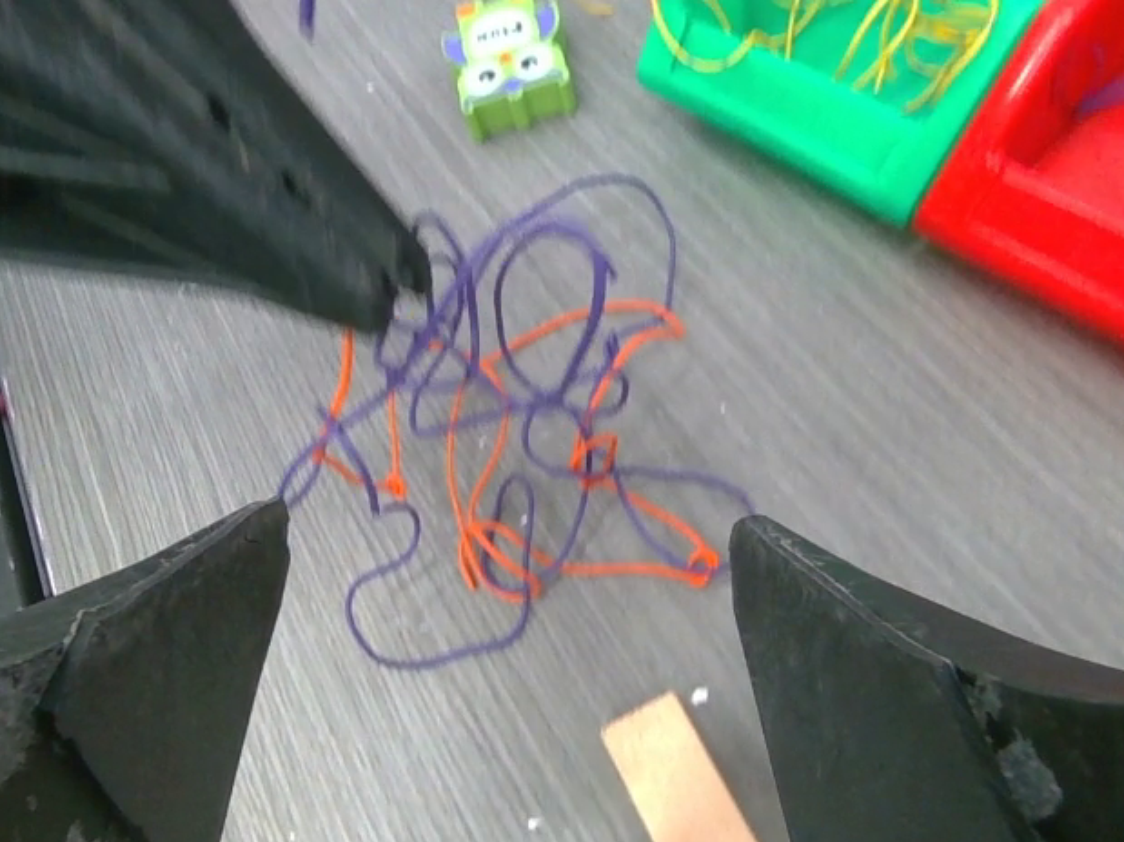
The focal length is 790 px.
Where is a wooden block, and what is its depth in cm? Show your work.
Location: (689, 812)
Edge pixels: (644, 821), (721, 779)
Apparent size = sqrt((721 - 644)^2 + (821 - 779)^2) = 88 px
True size: about 2.4 cm
Distance from the camera = focal length * true size / apparent size = 790 * 2.4 / 88 = 21.5 cm
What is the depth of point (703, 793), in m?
0.212
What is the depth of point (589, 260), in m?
0.310
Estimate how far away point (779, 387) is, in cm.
27.0
